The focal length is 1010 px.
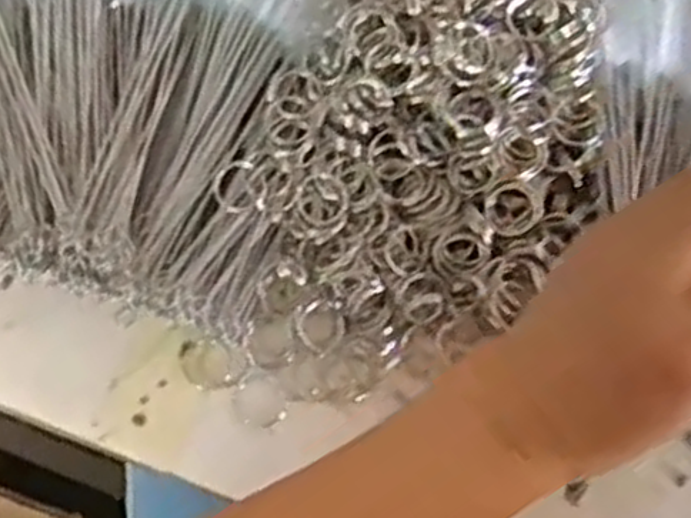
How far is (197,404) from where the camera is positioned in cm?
47.9

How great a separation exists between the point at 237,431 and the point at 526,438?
179 millimetres

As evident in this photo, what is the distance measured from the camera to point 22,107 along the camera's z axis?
1.569 ft

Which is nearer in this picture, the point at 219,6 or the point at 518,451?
the point at 518,451

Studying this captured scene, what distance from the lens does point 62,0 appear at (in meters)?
0.49

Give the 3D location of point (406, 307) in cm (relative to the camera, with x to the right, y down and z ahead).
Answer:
(2.9, 2.4, 49.8)

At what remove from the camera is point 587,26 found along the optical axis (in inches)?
20.00

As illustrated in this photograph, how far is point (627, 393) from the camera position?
316 millimetres

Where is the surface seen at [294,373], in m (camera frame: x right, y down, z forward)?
(-0.025, 0.055, 0.489)

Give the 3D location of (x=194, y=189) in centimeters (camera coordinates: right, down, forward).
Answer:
(-7.3, -3.4, 48.4)

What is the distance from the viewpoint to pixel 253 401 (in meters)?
0.48

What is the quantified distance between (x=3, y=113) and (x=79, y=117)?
0.121 ft

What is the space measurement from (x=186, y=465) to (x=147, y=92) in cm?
18.3

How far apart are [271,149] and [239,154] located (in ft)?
0.06

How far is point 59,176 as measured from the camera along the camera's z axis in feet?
1.54

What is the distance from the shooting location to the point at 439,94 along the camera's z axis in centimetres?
49.7

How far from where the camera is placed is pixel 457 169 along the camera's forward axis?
1.672ft

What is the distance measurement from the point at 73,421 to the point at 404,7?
25.8 cm

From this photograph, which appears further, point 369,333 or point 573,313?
point 369,333

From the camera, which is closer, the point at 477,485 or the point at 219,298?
the point at 477,485

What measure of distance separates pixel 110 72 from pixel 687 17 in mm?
292
